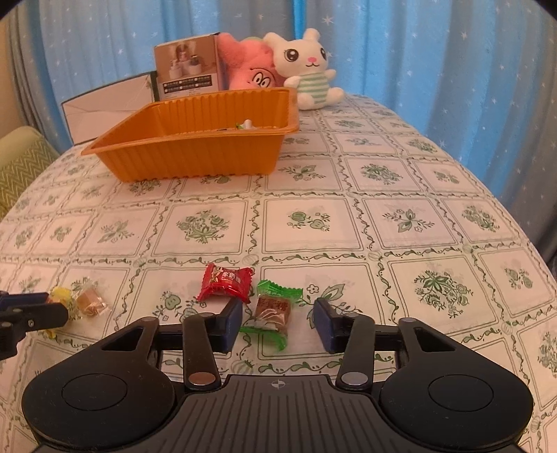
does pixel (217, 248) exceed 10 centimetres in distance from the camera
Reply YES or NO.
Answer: YES
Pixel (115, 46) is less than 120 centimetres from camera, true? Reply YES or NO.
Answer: YES
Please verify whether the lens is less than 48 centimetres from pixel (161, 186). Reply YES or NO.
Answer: YES
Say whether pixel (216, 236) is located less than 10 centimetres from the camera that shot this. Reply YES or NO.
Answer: NO
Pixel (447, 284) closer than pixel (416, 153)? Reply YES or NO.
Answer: YES
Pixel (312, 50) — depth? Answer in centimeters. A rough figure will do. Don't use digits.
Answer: forty-one centimetres
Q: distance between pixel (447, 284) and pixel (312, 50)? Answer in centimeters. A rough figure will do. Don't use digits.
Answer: forty-eight centimetres
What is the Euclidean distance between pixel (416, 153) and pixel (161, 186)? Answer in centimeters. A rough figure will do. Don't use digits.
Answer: thirty-six centimetres
